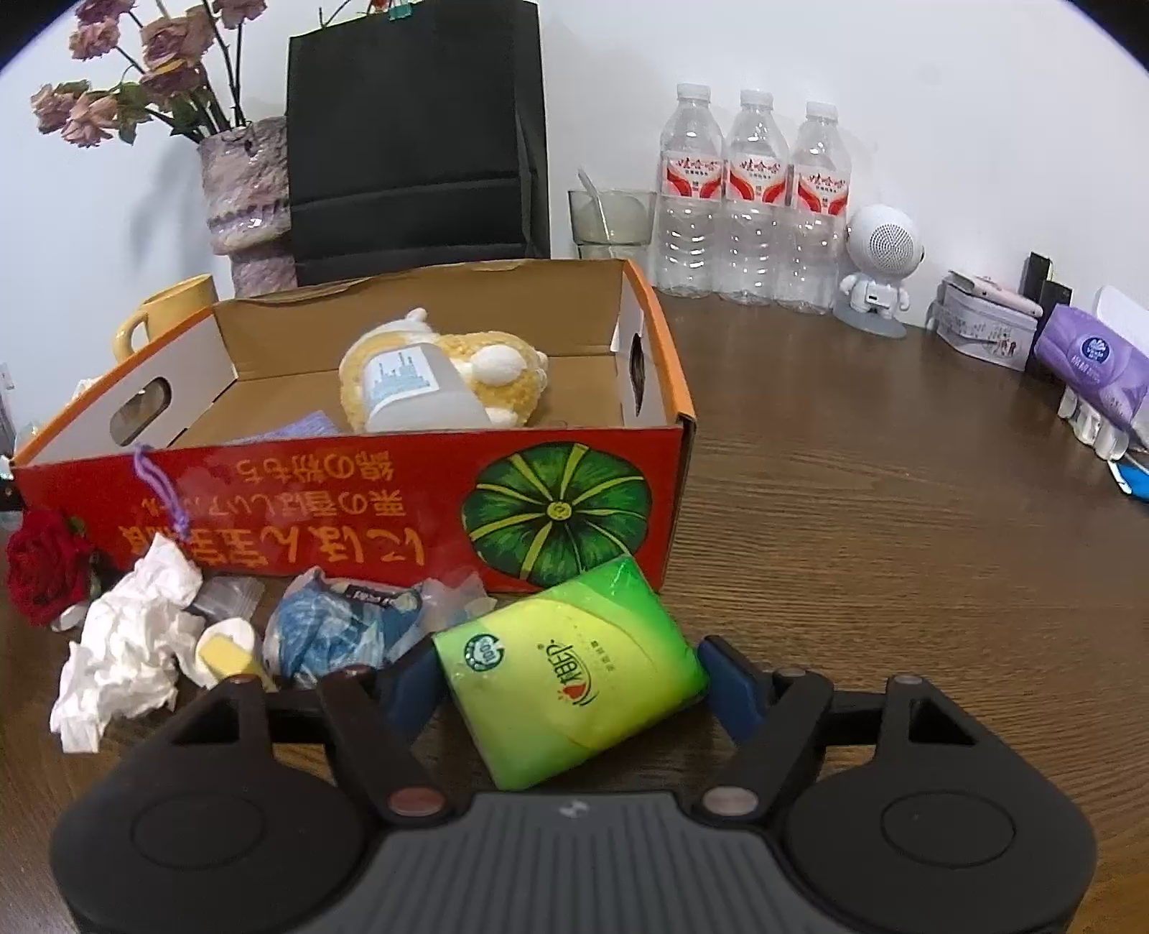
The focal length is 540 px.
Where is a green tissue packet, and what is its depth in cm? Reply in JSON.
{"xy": [572, 669], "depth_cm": 12.5}
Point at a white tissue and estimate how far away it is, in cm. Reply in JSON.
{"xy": [137, 630], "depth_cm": 13.5}
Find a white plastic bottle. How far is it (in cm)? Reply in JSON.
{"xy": [691, 137], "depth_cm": 40.2}
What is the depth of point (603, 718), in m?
0.12
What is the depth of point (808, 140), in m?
0.38
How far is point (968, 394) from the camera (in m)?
0.36
